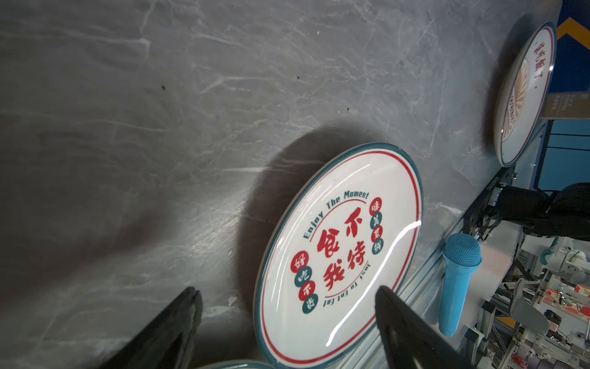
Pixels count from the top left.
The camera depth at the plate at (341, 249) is 0.195 metres.
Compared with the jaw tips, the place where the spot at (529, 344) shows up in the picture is lower.
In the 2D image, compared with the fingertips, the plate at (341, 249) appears higher.
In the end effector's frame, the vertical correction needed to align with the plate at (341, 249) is 0.053 metres down.
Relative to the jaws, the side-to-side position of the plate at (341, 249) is 0.053 metres right.
